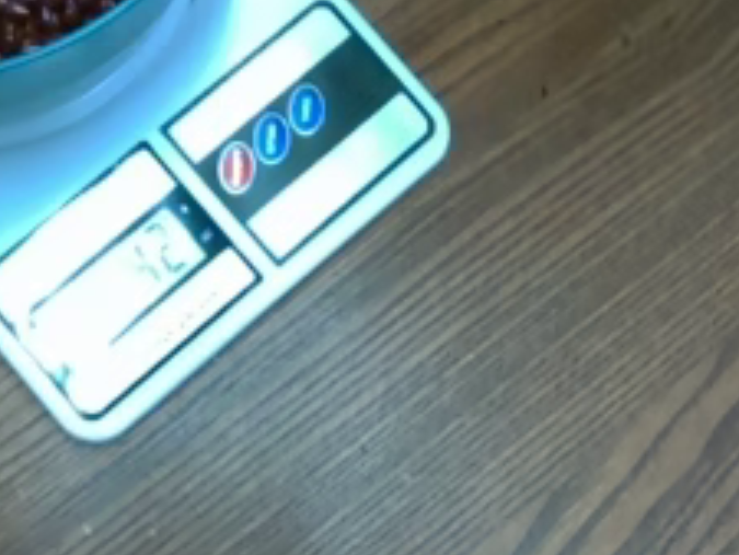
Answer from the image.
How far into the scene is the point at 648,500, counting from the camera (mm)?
343mm
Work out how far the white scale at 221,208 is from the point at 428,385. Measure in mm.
85mm
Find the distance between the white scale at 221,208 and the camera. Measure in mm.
326mm
